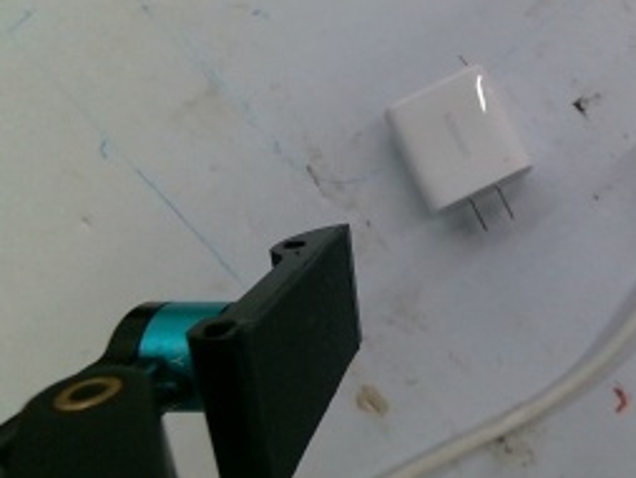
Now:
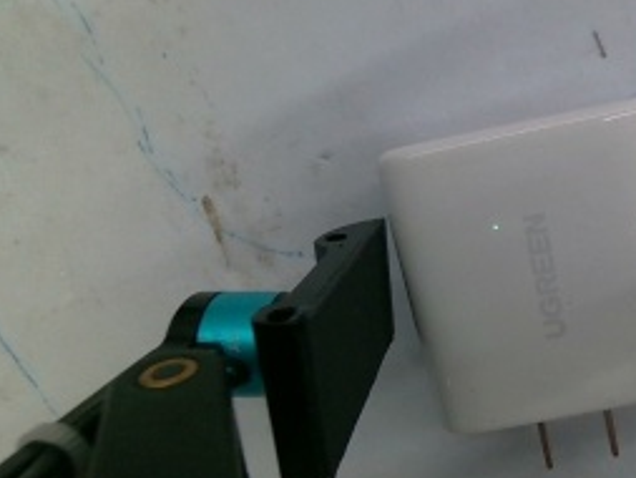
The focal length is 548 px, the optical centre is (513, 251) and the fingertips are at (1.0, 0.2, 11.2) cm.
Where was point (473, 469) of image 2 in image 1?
[454, 250]
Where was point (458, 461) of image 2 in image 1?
[444, 245]
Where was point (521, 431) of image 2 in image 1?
[464, 209]
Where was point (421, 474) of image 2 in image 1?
[431, 267]
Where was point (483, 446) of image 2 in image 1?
[450, 224]
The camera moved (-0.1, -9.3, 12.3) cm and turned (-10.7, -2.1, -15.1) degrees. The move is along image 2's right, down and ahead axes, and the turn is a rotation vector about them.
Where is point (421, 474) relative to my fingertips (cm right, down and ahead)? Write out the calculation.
Match in image 1: (431, 267)
Lens distortion: small
Without the rotation = (431, 267) rotated by (10.7, 2.1, 15.1) degrees = (462, 146)
Shift in y = 146 - 474 = -328 px
Pixels from centre = 146 - 251 = -105 px
Depth = (focal length * move down - pixels from centre * move ahead) / shift = (548 * (-9.3) - (-105) * 12.3) / (-328) = (-5096.4 - (-1291.5)) / (-328) = -3804.9 / (-328) = 11.6 cm
Right of the camera = (x - centre x) * depth / focal length = (421 - 513) * 11.6 / 548 = -1.9 cm
Down from the camera = (y - centre y) * depth / focal length = (474 - 251) * 11.6 / 548 = 4.7 cm
Offset = (right, down, depth) - fingertips = (-1.9, 4.7, 11.6) - (1.0, 0.2, 11.2) = (-2.9, 4.5, 0.4) cm
Between the fingers? no
